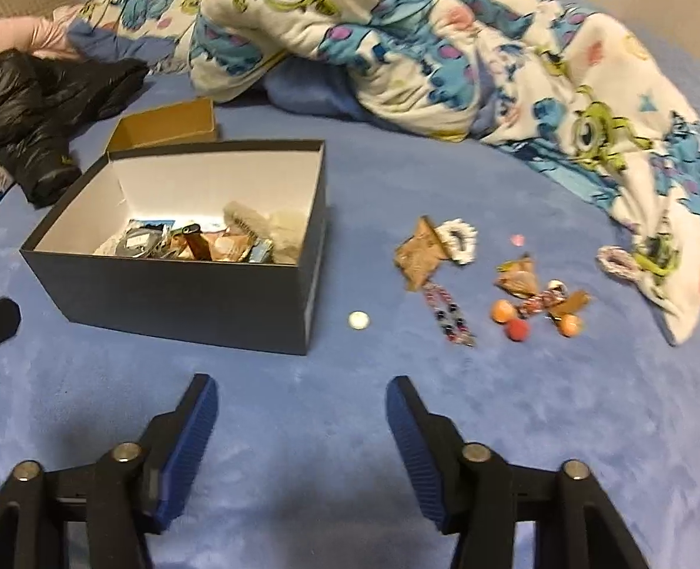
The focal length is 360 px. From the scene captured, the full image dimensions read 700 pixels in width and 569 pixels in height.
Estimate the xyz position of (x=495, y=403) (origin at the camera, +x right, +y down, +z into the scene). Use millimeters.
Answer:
(141, 111, 310)

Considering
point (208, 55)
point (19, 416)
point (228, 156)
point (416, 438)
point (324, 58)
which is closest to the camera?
point (416, 438)

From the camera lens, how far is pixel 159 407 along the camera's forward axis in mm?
289

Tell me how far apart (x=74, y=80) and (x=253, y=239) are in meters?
0.95

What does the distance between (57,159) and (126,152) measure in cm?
24.7

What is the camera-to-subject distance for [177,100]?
0.79m

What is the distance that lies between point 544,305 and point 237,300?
335mm

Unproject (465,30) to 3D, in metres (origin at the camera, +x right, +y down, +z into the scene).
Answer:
(0.250, -0.498, 0.563)

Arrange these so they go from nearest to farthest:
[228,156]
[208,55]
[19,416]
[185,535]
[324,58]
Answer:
[185,535], [19,416], [228,156], [324,58], [208,55]

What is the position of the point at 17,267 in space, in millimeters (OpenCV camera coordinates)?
(-505, -27, 377)

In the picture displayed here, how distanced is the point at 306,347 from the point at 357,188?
28.1 cm

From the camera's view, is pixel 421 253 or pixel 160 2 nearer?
pixel 421 253

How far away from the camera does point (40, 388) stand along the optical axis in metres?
0.27

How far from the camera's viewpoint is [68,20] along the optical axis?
73.4 centimetres

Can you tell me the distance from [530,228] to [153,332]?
0.51 metres

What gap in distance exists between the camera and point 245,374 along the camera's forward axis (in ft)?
1.05

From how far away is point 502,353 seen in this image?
347mm

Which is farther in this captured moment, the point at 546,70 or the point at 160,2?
the point at 160,2

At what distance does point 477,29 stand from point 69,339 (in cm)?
86.8

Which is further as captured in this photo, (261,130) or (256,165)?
(261,130)

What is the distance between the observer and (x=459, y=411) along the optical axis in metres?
0.30

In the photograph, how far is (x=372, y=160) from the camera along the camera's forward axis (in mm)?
580

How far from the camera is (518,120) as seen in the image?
603mm
